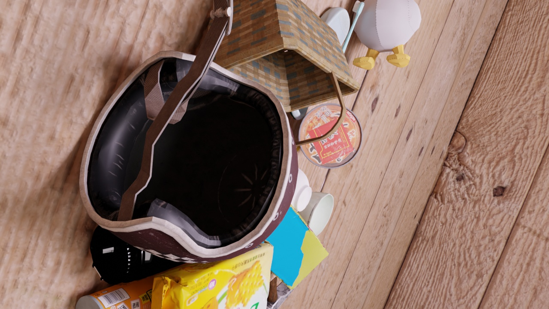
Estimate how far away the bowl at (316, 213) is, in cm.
98.6
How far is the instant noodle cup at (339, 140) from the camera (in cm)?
80.2
